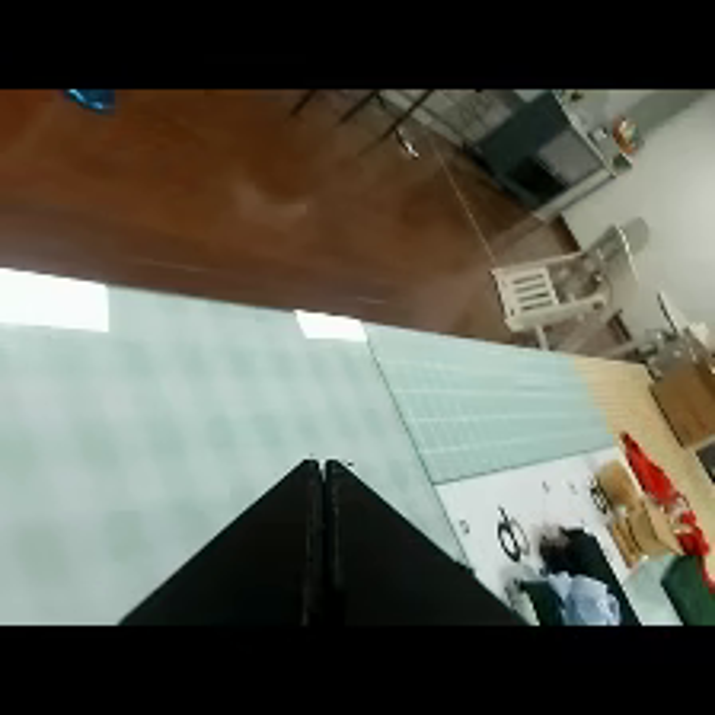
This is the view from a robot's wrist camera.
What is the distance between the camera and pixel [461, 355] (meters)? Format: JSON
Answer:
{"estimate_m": 1.44}
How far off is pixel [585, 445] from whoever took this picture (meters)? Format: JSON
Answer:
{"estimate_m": 1.85}
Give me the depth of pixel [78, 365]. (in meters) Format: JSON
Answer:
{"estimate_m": 0.66}
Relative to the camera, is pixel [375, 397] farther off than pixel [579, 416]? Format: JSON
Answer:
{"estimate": false}
